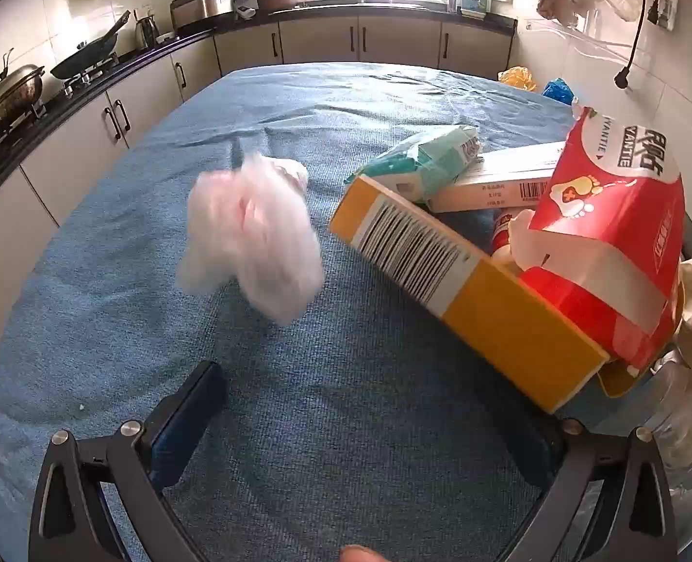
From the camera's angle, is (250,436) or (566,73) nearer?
(250,436)

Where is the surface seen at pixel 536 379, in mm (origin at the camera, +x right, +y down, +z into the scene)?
(56, 29, 71)

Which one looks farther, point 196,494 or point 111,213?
point 111,213

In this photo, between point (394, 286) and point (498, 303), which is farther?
point (394, 286)

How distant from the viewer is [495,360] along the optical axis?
0.081m

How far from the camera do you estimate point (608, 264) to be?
0.214 ft

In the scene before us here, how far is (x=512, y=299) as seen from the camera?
0.077 metres

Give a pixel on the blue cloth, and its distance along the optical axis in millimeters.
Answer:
(354,439), 97 millimeters

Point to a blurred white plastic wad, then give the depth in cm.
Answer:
(252, 240), 9.4 cm

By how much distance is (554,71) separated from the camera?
24.18 inches

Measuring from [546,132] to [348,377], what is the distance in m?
0.328

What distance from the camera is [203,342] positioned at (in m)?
0.119

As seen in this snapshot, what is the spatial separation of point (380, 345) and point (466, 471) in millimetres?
62

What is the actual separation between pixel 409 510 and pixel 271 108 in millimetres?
330

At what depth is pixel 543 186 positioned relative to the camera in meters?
0.115

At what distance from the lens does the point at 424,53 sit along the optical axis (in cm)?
101.4

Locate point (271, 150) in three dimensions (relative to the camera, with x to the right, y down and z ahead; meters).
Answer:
(-0.058, -0.101, 0.209)

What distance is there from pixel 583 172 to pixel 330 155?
0.164 meters

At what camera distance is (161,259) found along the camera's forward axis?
0.148m
